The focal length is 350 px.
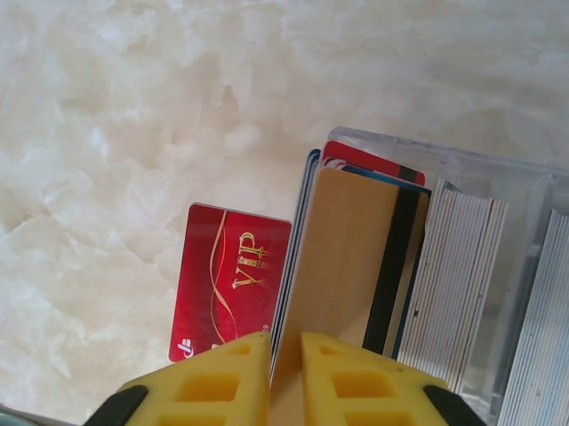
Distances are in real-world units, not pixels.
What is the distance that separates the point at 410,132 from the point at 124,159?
145mm

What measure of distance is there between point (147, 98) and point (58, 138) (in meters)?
0.058

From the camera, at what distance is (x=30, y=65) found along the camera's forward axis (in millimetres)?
191

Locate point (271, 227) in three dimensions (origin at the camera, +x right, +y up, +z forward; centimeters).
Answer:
(-0.6, -0.5, 17.2)

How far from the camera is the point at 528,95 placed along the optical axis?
148 mm

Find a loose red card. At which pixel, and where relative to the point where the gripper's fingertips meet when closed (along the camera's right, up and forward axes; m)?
(233,283), offset (-0.027, 0.001, 0.084)

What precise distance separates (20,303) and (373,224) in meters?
0.216

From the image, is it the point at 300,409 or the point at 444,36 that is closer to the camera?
the point at 300,409

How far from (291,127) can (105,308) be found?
0.141 m

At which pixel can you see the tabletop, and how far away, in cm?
(89, 134), 18.7 cm

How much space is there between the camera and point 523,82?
14.8cm

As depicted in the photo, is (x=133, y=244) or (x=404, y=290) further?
(x=133, y=244)

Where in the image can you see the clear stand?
(519, 222)

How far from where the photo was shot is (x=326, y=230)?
0.285 feet

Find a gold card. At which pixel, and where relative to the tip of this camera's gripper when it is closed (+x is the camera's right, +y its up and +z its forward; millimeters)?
(347, 240), offset (15, 29, -4)

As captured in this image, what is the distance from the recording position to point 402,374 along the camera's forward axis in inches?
2.65

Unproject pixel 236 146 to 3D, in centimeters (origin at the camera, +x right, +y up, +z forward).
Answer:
(-2.4, 3.5, 17.3)

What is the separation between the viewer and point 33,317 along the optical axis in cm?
20.2

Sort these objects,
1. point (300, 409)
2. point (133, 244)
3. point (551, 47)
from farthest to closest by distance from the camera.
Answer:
1. point (133, 244)
2. point (551, 47)
3. point (300, 409)

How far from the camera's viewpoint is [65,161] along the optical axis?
0.191m

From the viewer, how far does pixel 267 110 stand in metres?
0.169
